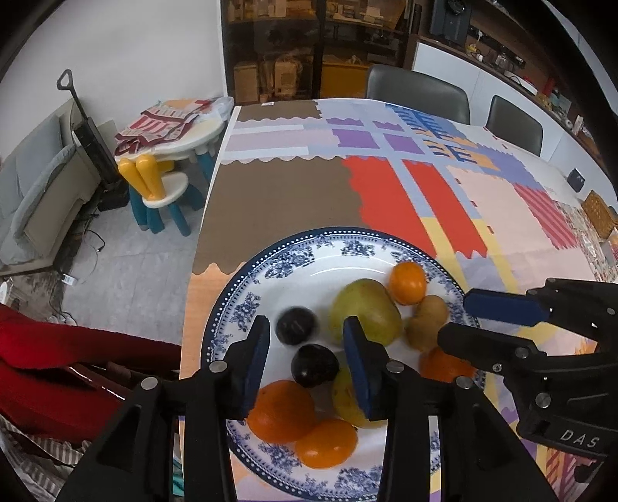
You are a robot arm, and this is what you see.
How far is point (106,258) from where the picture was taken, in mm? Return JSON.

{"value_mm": 1032}

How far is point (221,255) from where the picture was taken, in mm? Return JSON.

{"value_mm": 203}

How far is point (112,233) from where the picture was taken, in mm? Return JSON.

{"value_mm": 1136}

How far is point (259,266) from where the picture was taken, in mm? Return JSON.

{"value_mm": 185}

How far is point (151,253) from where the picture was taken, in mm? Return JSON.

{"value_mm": 1070}

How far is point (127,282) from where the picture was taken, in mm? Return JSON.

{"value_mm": 965}

